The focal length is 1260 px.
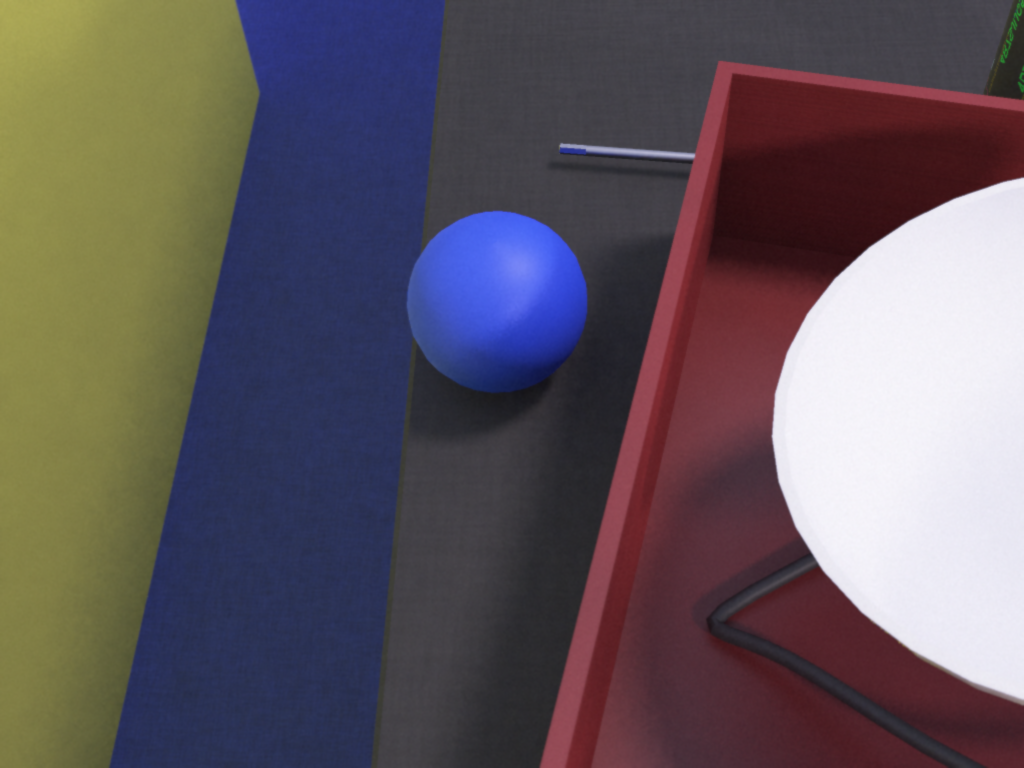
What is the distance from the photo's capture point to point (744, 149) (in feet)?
1.34

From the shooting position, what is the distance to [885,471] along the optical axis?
324 mm

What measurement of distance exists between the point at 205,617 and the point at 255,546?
83mm

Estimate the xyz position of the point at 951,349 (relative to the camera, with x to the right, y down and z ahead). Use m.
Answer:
(0.119, -0.009, 0.339)

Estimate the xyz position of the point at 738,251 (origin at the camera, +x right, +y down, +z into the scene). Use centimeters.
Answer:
(7.9, -4.6, 43.9)

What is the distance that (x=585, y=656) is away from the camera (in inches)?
10.77

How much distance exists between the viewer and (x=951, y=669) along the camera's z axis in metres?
0.26

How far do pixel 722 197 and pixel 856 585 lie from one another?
0.599 ft

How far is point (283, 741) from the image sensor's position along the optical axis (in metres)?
1.09

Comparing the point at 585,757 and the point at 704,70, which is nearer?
the point at 585,757

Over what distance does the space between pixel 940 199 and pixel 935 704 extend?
16.2cm

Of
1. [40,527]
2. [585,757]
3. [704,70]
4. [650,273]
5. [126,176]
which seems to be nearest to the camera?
[585,757]

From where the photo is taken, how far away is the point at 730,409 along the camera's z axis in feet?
1.31

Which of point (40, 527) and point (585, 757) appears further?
point (40, 527)

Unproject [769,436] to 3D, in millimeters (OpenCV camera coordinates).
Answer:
(80, 16, 392)

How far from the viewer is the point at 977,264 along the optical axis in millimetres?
339

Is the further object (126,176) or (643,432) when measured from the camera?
(126,176)

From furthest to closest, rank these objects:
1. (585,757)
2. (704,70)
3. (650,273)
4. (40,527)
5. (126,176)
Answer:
(126,176)
(40,527)
(704,70)
(650,273)
(585,757)

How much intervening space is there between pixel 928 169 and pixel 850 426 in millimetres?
114

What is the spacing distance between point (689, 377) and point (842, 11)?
0.20m

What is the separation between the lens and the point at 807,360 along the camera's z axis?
1.054ft

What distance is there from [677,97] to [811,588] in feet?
0.71

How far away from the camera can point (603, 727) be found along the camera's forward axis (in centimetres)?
33.8
